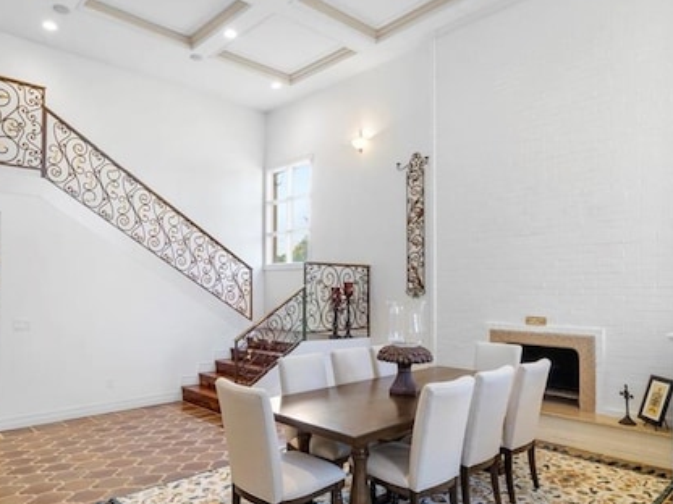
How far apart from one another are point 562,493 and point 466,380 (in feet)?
5.36

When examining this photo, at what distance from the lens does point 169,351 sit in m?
6.44

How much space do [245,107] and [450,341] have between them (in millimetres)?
5554

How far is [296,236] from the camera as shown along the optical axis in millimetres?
8443

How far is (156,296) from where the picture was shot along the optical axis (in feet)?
20.8

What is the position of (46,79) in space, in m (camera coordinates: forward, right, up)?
(6.35, -4.05, 2.39)

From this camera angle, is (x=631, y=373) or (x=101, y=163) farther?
(x=101, y=163)

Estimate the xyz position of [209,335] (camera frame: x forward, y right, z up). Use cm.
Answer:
(695, -194, -126)

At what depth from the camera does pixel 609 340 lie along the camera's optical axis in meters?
4.94

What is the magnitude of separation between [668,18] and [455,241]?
2.86 metres

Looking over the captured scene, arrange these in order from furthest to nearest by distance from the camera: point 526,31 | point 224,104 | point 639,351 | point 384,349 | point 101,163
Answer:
point 224,104
point 101,163
point 526,31
point 639,351
point 384,349

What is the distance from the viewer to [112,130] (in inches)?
275

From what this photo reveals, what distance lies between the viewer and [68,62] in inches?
259

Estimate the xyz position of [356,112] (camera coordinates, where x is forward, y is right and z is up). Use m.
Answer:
(7.53, 0.27, 2.14)

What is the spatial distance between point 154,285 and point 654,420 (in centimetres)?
574

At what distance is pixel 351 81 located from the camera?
7.64m

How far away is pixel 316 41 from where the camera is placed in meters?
6.79

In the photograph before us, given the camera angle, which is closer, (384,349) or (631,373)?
(384,349)

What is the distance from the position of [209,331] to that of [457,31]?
5252 millimetres

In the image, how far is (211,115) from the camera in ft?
26.9

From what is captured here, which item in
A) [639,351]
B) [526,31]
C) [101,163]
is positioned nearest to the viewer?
[639,351]

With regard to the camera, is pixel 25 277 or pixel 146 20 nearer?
pixel 25 277

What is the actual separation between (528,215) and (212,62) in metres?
4.85
